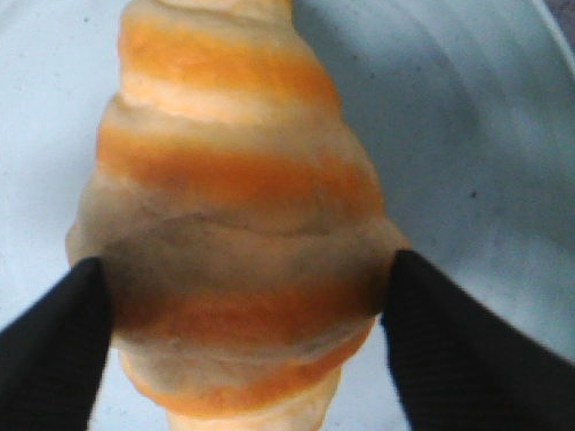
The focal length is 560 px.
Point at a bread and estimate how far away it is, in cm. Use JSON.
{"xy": [231, 213], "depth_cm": 11.2}
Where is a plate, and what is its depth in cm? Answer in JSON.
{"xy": [449, 60], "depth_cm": 15.9}
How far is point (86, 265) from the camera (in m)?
0.11
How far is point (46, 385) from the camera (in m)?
0.08
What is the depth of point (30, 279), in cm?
16.8
